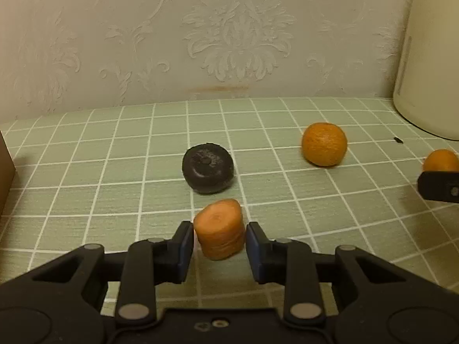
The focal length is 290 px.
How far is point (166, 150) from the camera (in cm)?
26.5
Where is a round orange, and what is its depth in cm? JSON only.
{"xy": [324, 141], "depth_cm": 22.9}
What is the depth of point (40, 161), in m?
0.251
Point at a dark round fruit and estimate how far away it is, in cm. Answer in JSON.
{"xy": [207, 164], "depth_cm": 21.1}
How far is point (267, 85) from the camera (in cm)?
37.9
